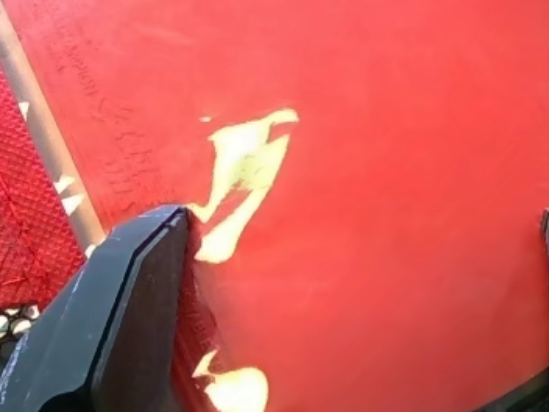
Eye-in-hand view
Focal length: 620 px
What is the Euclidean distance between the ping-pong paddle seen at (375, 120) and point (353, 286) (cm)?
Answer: 3.3 centimeters
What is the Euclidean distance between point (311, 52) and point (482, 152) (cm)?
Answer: 4.0 centimeters
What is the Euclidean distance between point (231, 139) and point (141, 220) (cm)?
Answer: 2.4 centimeters
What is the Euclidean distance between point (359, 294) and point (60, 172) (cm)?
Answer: 6.0 centimeters
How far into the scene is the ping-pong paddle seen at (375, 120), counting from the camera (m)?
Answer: 0.121 meters
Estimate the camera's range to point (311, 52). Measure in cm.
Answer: 12.5 centimeters
